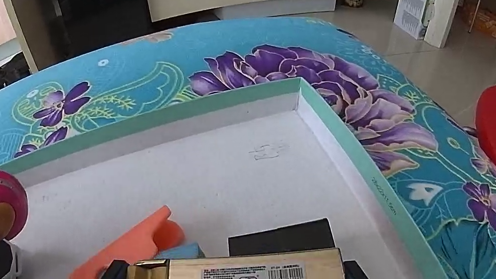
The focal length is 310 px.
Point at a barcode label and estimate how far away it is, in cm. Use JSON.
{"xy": [276, 273], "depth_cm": 10.2}
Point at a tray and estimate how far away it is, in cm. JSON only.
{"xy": [264, 156], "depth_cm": 21.3}
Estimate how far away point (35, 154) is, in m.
0.198
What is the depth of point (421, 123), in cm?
22.6
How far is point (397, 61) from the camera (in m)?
1.123
